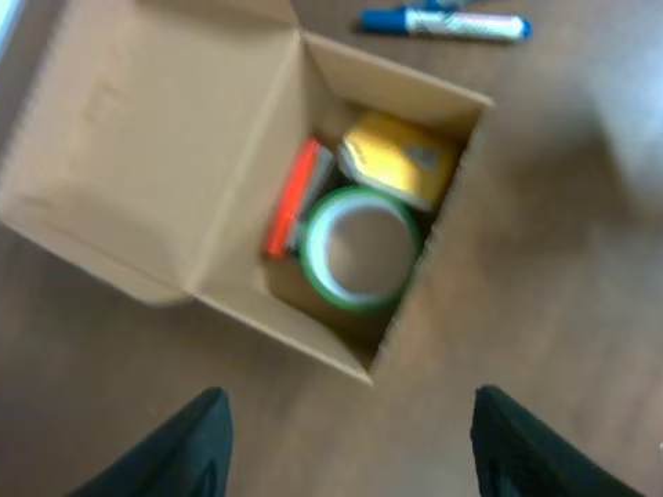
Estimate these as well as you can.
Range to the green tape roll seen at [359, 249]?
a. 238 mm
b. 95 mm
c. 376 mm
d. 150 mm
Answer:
c.
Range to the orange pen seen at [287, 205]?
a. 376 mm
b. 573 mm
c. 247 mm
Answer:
a.
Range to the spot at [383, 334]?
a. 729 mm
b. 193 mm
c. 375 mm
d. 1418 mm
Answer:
c.
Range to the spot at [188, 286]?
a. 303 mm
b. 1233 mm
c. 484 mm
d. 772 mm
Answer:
a.
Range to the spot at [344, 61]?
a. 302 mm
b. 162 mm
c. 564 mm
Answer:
a.
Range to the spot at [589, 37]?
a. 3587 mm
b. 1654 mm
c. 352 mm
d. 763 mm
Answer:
c.
